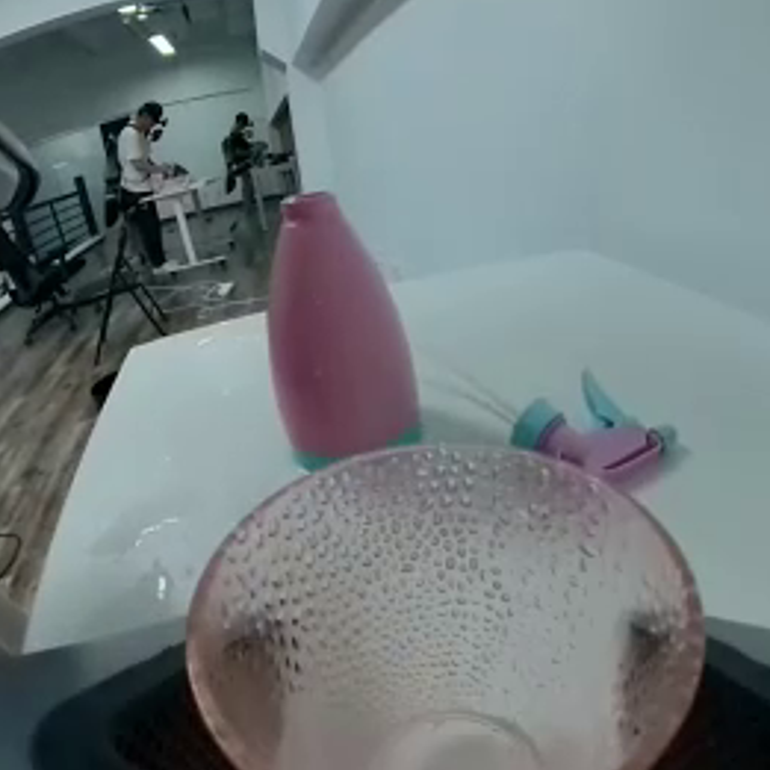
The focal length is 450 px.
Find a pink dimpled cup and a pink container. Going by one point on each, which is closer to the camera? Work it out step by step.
Pink dimpled cup: at (446, 653), depth ≈ 10.0 cm
Pink container: at (334, 334), depth ≈ 21.7 cm
Comparison: 10.0 < 21.7
Answer: pink dimpled cup
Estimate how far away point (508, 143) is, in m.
0.83
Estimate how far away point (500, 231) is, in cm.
97.5
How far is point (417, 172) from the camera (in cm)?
137.3
